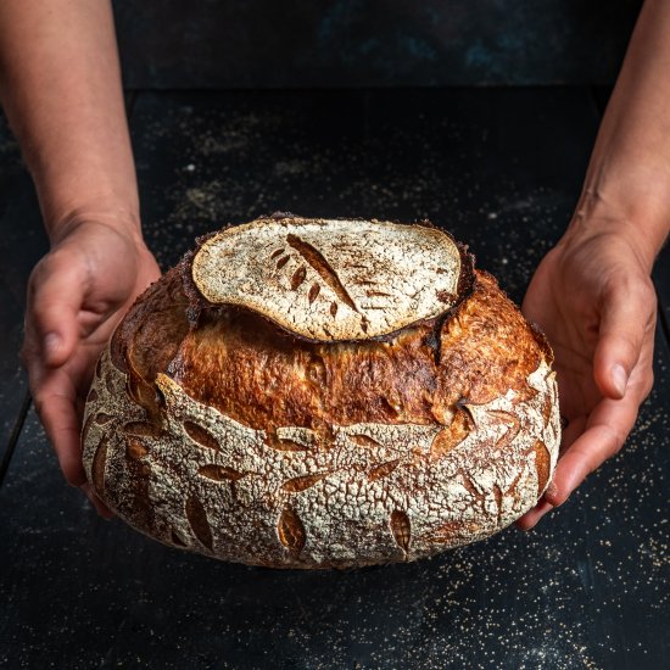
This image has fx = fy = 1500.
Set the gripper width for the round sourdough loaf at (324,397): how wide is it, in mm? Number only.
260
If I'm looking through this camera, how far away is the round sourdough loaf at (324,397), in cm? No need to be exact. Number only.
82
